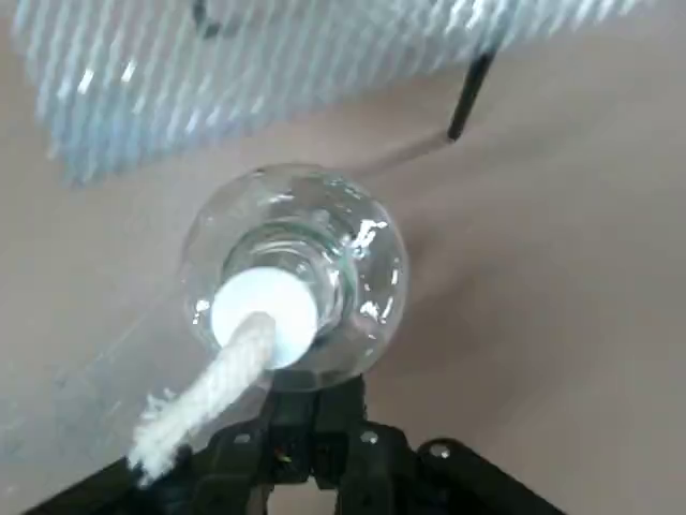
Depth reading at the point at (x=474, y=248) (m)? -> Its depth is about 0.186 m.
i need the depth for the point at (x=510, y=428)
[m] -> 0.194 m, roughly.
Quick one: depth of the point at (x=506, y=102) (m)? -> It's 0.180 m away.
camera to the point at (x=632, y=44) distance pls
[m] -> Roughly 0.178 m from the viewpoint.
